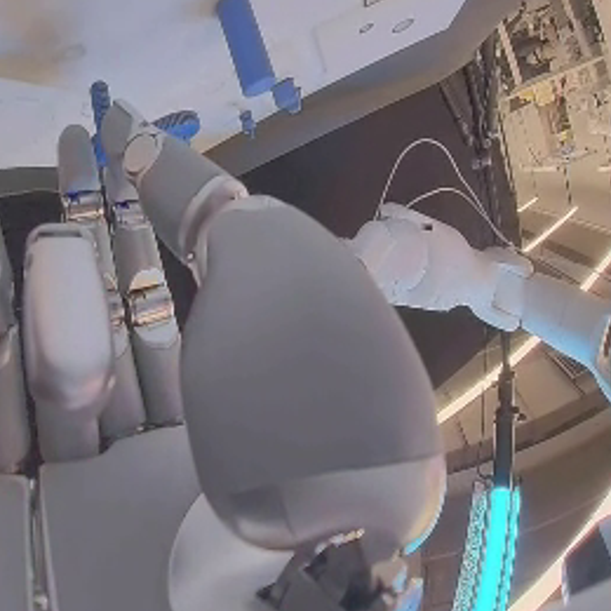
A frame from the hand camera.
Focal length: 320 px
the peg seen at (245, 41) to the surface at (27, 83) dist ... 11.2 cm
the surface at (400, 38) to the surface at (309, 19) dist ... 15.4 cm
the surface at (431, 271) to the surface at (175, 36) dist ... 41.6 cm
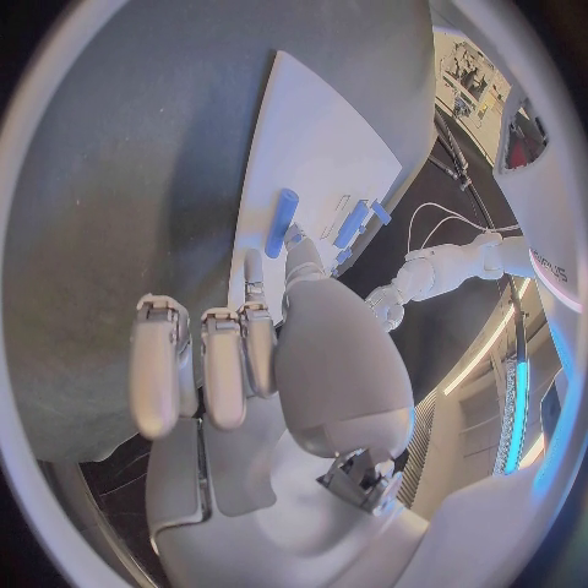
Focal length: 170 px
the surface at (388, 185) to the peg seen at (283, 221) dist ... 31.9 cm
the surface at (194, 208) to the surface at (256, 226) dist ... 5.2 cm
the surface at (425, 255) to the surface at (316, 128) dist ... 46.9 cm
